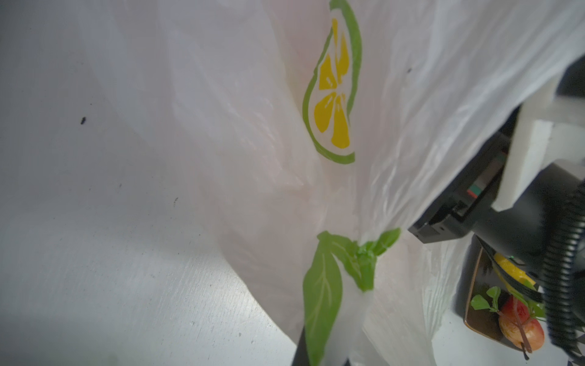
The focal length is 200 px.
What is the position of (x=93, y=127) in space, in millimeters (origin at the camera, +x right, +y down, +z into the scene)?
(-156, -43, 153)

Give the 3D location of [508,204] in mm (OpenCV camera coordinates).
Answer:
(94, 6, 92)

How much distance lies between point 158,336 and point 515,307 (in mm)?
453

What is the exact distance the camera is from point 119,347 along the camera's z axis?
0.518ft

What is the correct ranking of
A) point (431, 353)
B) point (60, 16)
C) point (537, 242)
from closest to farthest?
1. point (537, 242)
2. point (60, 16)
3. point (431, 353)

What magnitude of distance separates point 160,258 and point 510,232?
236 millimetres

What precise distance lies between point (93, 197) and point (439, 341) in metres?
0.443

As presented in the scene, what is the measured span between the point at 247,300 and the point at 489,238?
0.191m

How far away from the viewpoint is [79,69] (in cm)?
15.0

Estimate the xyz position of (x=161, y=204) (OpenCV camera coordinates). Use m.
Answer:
(-0.115, 0.012, 0.169)

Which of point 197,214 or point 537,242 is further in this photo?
point 197,214

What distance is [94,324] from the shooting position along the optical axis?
0.501 feet

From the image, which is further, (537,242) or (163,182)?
(163,182)

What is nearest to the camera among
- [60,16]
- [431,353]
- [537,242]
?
[537,242]

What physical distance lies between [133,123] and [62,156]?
5.0 cm

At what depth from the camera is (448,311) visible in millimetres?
312

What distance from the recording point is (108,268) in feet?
0.512

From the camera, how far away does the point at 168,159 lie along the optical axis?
0.170 metres

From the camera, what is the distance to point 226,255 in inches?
7.31

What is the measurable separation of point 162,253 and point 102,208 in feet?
0.174

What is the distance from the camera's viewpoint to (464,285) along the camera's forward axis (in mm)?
322

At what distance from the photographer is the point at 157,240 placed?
168 mm
